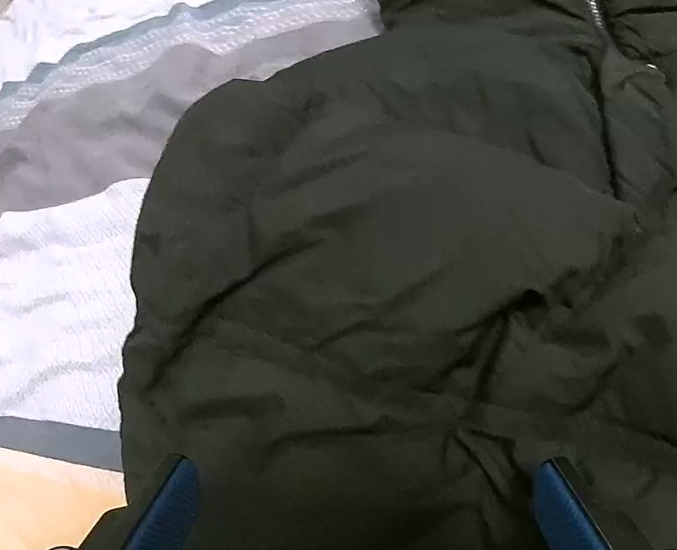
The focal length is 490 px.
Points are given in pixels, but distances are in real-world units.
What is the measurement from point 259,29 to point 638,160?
12.82 inches

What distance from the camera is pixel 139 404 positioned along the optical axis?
7.61 inches

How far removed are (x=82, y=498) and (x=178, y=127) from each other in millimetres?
207

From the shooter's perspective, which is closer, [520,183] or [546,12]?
[520,183]

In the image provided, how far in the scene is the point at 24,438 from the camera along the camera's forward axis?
0.26m

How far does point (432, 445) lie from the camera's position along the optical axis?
0.433ft

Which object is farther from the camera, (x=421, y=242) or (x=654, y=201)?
(x=654, y=201)

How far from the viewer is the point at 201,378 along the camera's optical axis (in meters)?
0.17

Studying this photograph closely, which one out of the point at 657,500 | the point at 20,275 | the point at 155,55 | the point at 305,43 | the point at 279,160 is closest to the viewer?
the point at 657,500

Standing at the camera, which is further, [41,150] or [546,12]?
[41,150]

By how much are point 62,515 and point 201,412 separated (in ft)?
0.52

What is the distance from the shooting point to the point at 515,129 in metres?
0.23

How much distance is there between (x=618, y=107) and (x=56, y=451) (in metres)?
0.37

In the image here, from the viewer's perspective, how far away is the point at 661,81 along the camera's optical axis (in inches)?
8.73

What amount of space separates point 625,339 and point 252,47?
367 millimetres

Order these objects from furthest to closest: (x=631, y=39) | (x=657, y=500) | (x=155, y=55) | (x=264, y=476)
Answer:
1. (x=155, y=55)
2. (x=631, y=39)
3. (x=264, y=476)
4. (x=657, y=500)

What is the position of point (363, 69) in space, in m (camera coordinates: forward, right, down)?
(0.256, 0.013, -0.115)

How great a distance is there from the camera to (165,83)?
14.86 inches

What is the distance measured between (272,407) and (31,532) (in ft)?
0.72

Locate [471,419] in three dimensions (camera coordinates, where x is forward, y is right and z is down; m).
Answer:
(0.134, 0.038, 0.041)

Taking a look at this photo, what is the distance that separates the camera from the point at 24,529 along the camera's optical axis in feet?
0.76

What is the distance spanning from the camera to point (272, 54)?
0.36 meters

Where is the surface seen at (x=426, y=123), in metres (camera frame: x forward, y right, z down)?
(0.234, 0.043, -0.077)
